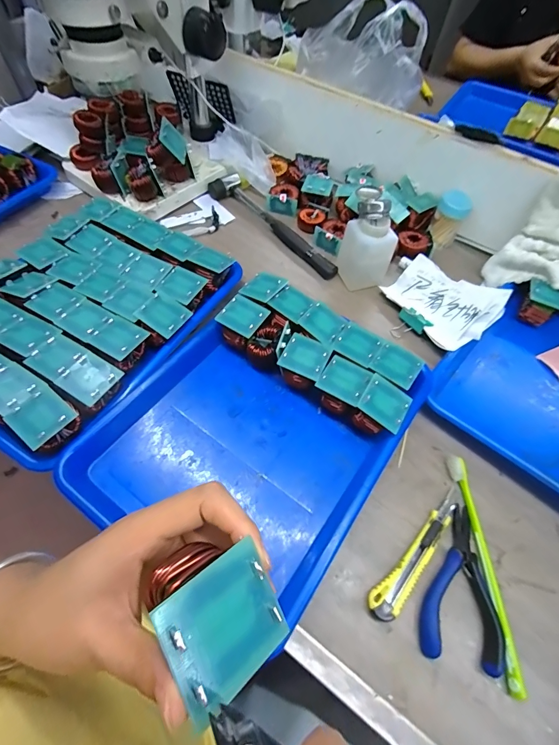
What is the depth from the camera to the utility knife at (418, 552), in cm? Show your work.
Edges: (452, 484), (375, 618)
Physical size across the view ≈ 13.9 cm
Size in the image = √((452 − 375)² + (618 − 484)²) = 155 px
Focal length ≈ 350 px
Distance from the camera = focal length × physical size ÷ size in the image = 350 × 13.9 ÷ 155 = 31.4 cm
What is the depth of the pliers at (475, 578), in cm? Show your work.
Edges: (455, 507), (503, 674)
Physical size across the view ≈ 15.1 cm
Size in the image = √((503 − 455)² + (674 − 507)²) = 174 px
Distance from the camera = focal length × physical size ÷ size in the image = 350 × 15.1 ÷ 174 = 30.4 cm
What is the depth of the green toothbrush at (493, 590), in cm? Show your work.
Edges: (454, 455), (520, 701)
Physical size across the view ≈ 23.3 cm
Size in the image = √((520 − 454)² + (701 − 455)²) = 255 px
Distance from the camera = focal length × physical size ÷ size in the image = 350 × 23.3 ÷ 255 = 32.0 cm
